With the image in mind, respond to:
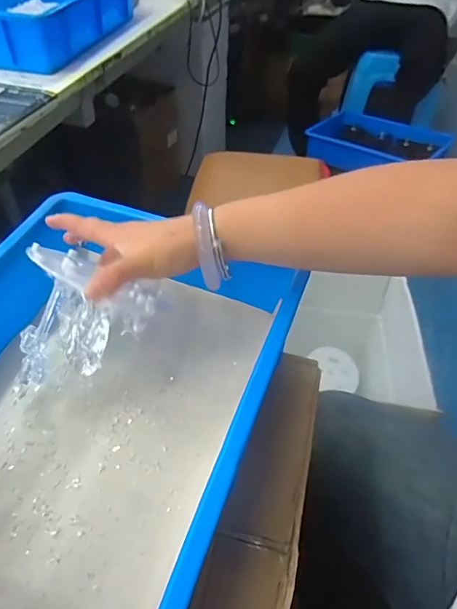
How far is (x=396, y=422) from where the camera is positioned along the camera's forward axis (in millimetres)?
549

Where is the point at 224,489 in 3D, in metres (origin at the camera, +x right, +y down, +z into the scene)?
(-0.003, 0.129, 0.307)

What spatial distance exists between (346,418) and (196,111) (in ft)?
4.74

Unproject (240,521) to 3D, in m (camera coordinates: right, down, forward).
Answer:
(0.009, 0.169, 0.343)

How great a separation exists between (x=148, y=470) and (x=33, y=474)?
9.4cm

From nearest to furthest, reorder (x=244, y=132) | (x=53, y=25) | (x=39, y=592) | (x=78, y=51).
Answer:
(x=39, y=592) → (x=53, y=25) → (x=78, y=51) → (x=244, y=132)

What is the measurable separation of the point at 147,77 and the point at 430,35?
0.94 metres

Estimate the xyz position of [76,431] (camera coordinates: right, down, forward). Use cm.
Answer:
(-13.2, 11.1, 37.9)

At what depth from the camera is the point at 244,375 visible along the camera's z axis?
423mm

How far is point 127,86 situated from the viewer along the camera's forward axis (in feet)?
5.34

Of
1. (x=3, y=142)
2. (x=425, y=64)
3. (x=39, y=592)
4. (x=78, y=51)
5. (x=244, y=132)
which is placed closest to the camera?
(x=39, y=592)

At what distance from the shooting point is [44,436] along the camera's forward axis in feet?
1.22

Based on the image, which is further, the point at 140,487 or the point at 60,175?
the point at 60,175

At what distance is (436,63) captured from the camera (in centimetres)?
153.2

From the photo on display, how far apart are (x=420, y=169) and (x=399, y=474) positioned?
13.05 inches

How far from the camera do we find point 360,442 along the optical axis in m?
0.53

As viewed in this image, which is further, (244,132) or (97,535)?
(244,132)

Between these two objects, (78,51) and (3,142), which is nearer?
(3,142)

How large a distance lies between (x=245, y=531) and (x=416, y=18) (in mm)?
1702

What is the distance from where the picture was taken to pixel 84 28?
801mm

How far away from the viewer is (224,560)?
1.067 feet

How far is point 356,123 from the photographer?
1.57 m

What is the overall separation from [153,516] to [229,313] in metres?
0.21
